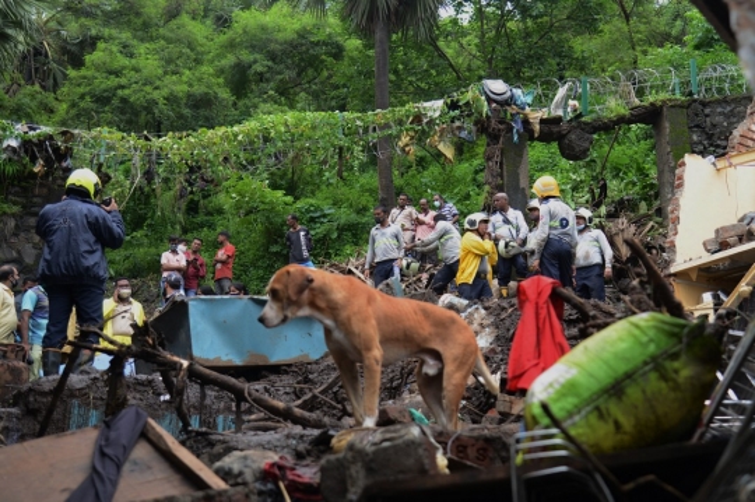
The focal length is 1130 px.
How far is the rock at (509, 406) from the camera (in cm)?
818.8
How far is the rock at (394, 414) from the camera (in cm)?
680.1
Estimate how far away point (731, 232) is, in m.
11.789
